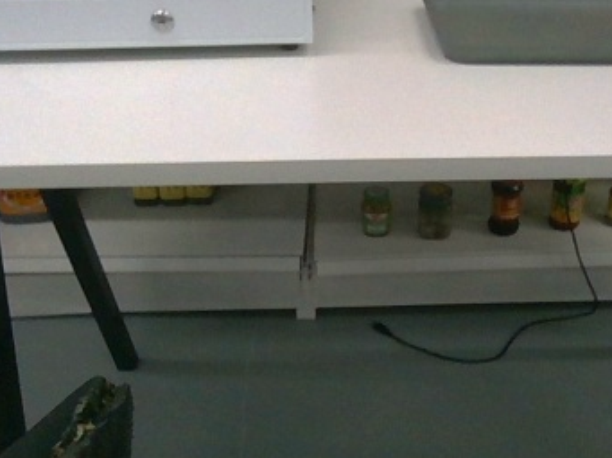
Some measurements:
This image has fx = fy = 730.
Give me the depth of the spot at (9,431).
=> around 91.1 centimeters
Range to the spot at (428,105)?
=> around 64.8 centimeters
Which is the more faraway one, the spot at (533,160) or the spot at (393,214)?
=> the spot at (393,214)
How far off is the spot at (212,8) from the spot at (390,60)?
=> around 18.9 centimeters
